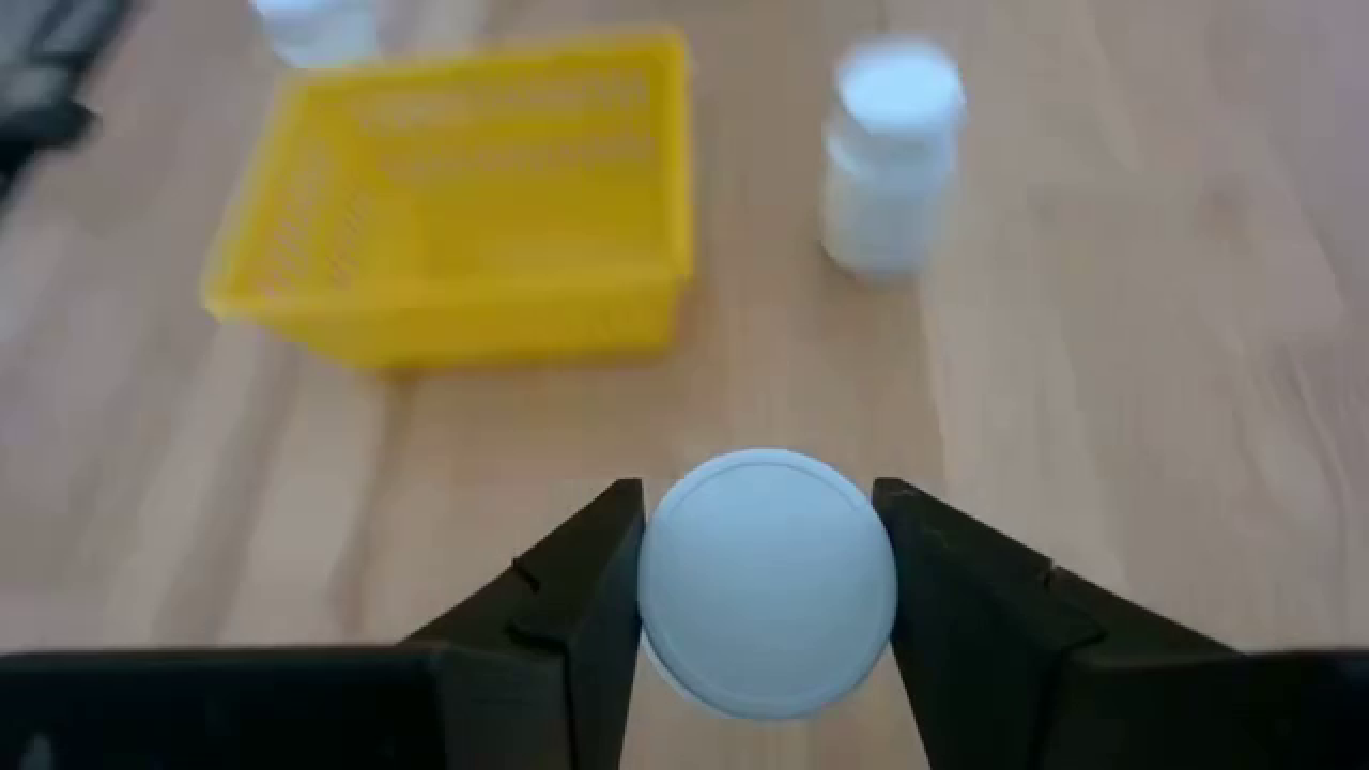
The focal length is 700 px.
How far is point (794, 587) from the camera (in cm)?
9.5
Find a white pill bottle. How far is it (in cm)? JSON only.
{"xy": [890, 135], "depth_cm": 20.6}
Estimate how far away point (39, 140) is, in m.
0.348
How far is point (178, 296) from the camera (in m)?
0.296
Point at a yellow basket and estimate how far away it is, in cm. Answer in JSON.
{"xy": [458, 227], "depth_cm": 29.4}
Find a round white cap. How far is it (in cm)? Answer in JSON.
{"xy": [766, 580], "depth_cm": 9.6}
